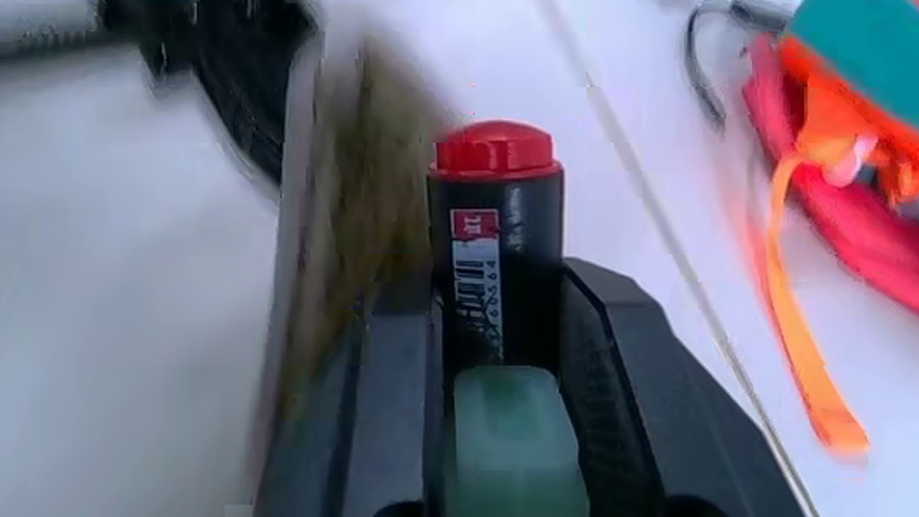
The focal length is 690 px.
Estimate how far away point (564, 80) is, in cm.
40.8
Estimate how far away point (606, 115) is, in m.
0.405
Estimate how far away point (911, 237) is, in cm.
43.7
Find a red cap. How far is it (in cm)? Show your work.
Location: (484, 148)
Endpoints: (436, 152), (553, 147)
Apparent size = sqrt((553 - 436)**2 + (152 - 147)**2) = 117 px
True size ~ 1.6 cm
Depth = focal length * true size / apparent size = 690 * 1.6 / 117 = 9.4 cm
